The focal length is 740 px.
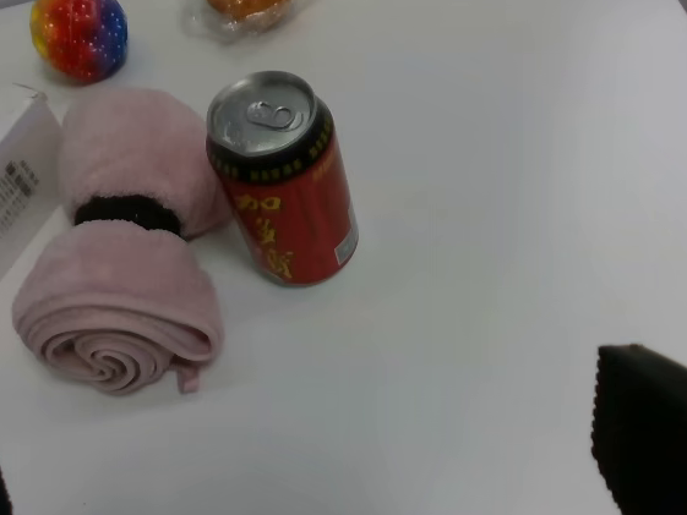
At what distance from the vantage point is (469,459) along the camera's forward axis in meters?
0.337

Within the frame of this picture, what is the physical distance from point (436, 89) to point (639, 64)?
0.130 meters

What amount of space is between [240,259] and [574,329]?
0.186m

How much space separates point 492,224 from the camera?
0.422 m

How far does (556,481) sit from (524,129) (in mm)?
227

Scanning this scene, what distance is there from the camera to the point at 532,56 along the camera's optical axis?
0.506 metres

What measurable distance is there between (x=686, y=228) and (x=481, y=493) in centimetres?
18.8

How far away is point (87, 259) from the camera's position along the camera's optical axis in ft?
1.050

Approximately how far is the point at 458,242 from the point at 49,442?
9.43 inches

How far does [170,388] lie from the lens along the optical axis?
0.375m

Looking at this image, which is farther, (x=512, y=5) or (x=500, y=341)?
(x=512, y=5)

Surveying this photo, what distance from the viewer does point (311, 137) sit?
0.311 metres

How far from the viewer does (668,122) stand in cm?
45.4

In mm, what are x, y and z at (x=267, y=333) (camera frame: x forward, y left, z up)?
(392, 41, -41)

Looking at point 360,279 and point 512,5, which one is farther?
point 512,5

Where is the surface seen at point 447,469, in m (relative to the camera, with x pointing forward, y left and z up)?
(0.335, -0.047, -0.096)

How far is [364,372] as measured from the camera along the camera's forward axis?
37.1 centimetres

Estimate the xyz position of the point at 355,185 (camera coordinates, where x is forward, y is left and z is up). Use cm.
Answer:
(45.2, -0.7, 4.4)

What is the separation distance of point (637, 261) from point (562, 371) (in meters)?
0.079

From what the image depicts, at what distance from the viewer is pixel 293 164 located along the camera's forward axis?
1.022ft
